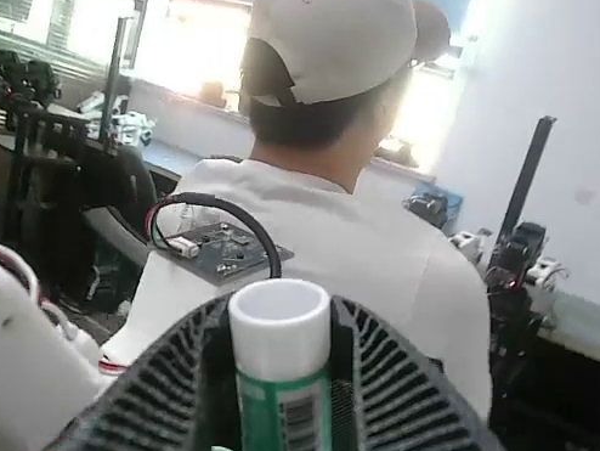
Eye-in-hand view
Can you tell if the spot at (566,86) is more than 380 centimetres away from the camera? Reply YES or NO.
NO
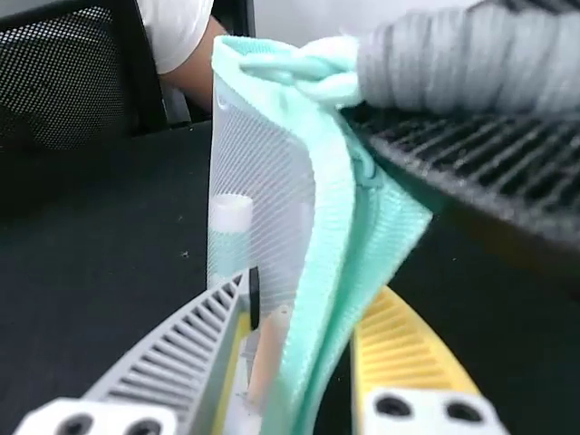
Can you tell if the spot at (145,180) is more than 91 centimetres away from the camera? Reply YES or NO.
NO
